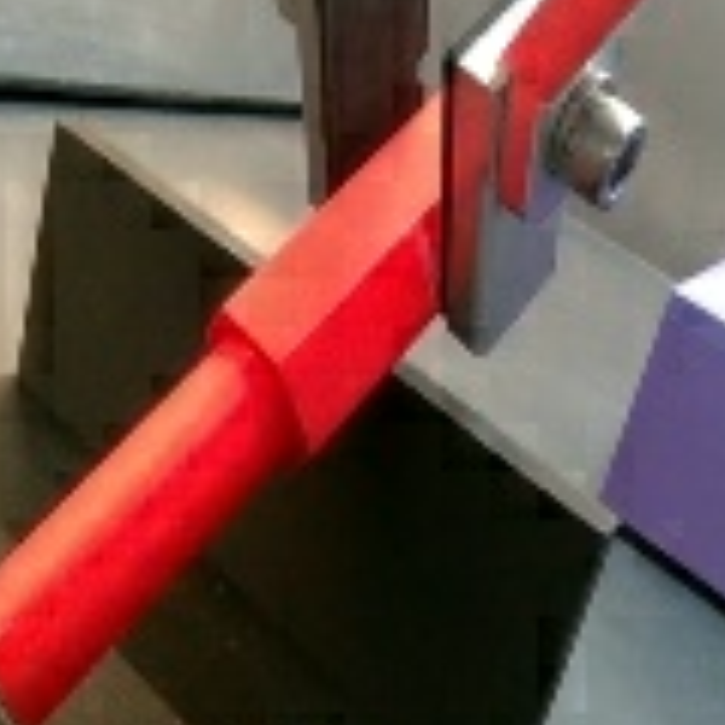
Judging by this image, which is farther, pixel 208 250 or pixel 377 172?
pixel 208 250

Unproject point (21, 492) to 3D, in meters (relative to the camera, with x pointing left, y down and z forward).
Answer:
(0.061, 0.017, 0.168)

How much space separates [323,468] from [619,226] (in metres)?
0.433

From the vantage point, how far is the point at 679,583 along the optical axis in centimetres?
25.2

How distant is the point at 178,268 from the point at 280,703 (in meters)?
0.060

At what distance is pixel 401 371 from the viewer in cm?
14.9

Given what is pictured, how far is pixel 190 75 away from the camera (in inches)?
17.07

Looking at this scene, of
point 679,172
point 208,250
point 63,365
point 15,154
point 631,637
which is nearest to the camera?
point 208,250

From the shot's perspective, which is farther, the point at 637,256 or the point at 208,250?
the point at 637,256

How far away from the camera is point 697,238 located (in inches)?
20.94

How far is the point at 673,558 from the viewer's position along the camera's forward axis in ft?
0.851

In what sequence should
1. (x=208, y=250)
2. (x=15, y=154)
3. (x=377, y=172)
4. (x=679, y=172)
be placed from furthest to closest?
(x=679, y=172) → (x=15, y=154) → (x=208, y=250) → (x=377, y=172)

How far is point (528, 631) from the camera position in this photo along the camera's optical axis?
0.140 metres

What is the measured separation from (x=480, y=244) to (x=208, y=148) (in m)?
0.292

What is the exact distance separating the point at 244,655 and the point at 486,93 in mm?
82

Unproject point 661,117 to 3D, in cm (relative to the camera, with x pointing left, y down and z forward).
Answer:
(-17.1, -10.5, 54.1)

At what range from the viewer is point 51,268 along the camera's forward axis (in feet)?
0.615

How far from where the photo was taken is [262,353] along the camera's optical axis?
12.8cm

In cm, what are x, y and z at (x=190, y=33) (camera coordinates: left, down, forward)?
(7.9, -11.4, 44.1)

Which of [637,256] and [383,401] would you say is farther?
[637,256]

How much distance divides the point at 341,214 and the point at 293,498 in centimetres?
4.0

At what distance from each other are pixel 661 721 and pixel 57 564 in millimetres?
136

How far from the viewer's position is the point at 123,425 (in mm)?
180
